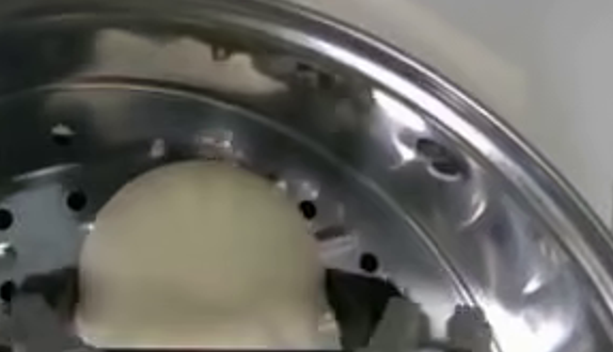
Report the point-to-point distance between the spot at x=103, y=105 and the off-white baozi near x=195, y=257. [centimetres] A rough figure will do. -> 6
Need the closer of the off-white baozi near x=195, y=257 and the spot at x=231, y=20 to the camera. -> spot at x=231, y=20
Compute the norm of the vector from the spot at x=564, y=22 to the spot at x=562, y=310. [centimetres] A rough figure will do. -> 34
